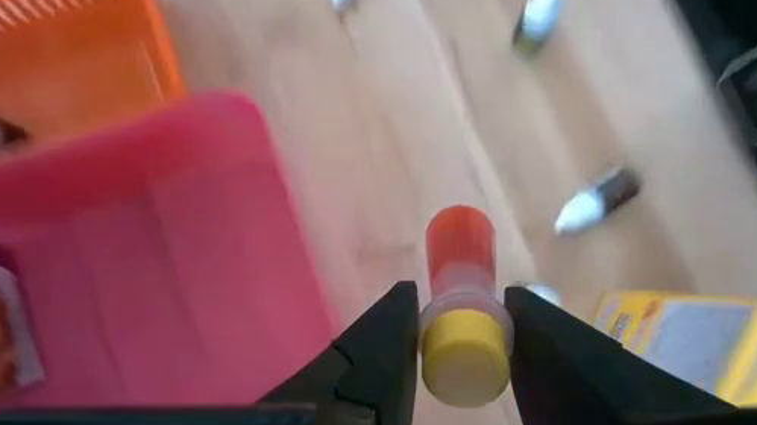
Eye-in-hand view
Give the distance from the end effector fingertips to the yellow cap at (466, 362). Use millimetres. 26 millimetres
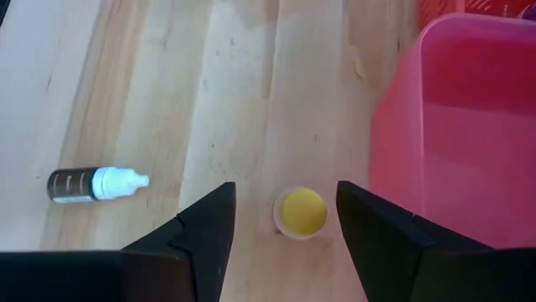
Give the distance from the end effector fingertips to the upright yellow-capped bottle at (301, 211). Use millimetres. 17 millimetres
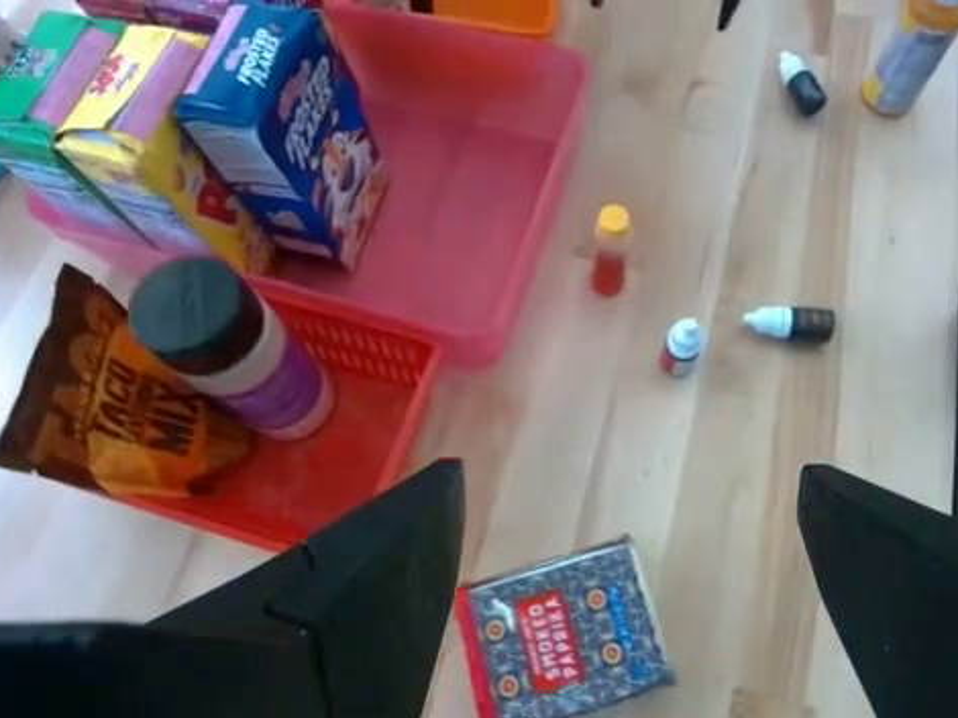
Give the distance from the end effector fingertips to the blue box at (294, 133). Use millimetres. 274 millimetres
